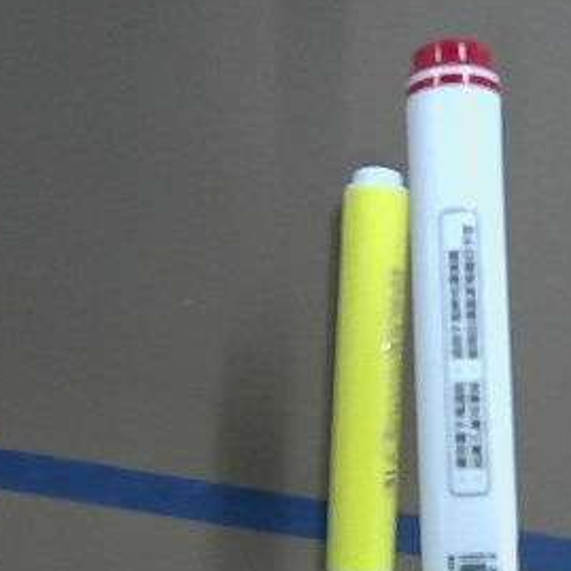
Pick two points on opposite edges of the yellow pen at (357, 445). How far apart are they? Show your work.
Physical size ≈ 1.6 cm
Endpoints: (333, 444), (398, 447)
Size in pixels = √((398 - 333)² + (447 - 444)²) = 65 px
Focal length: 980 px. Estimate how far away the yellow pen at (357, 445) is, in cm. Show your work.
Depth = focal length · physical size / size in pixels = 980 · 1.6 / 65 = 24.1 cm
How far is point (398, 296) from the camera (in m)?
0.238
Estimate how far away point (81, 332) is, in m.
0.246
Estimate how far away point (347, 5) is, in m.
0.253
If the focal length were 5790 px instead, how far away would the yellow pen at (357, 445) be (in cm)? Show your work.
Depth = focal length · physical size / size in pixels = 5790 · 1.6 / 65 = 142.5 cm
